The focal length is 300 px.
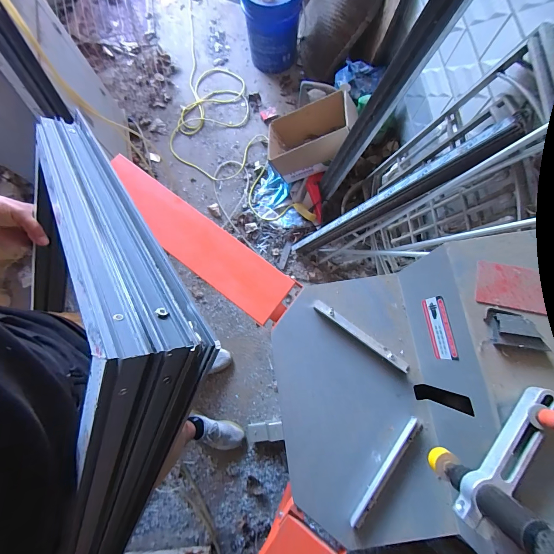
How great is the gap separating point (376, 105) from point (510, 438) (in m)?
1.018

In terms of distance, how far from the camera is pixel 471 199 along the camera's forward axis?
3.035ft

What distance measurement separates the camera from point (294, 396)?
2.089 feet

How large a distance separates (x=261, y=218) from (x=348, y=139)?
22.53 inches

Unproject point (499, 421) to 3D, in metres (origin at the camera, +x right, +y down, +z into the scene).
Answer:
(0.309, 0.200, 0.409)

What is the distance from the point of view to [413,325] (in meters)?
0.638

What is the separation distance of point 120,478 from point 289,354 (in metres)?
0.393

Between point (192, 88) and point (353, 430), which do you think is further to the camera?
point (192, 88)

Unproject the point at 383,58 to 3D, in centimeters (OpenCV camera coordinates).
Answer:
(51.5, -105.3, 142.5)

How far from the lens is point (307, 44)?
1672 millimetres

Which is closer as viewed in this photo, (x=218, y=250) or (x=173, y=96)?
(x=218, y=250)

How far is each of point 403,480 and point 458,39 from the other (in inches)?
52.73

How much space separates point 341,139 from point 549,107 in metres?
0.675

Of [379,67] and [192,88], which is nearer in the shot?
[379,67]

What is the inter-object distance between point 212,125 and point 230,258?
1.353 metres

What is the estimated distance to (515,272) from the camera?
0.449 m

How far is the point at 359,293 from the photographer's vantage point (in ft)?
2.138

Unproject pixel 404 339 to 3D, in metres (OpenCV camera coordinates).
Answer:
(0.274, 0.135, 0.633)

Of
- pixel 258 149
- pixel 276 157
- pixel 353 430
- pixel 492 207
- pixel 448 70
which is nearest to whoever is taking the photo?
pixel 353 430

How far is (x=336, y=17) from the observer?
4.849 feet

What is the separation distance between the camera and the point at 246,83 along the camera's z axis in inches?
68.23

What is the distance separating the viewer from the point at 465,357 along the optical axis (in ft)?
1.779

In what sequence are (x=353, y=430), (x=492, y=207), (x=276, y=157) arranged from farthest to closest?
(x=276, y=157), (x=492, y=207), (x=353, y=430)
